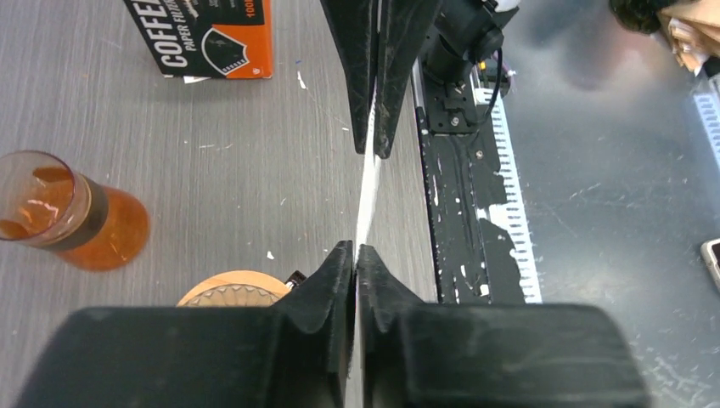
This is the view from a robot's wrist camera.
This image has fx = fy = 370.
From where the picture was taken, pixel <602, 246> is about 48.1 centimetres away.
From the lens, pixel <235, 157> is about 44.1 centimetres away.
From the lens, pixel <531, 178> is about 49.4 centimetres away.
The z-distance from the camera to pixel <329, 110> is 47.9 centimetres.
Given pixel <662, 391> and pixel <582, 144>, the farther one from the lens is pixel <582, 144>.
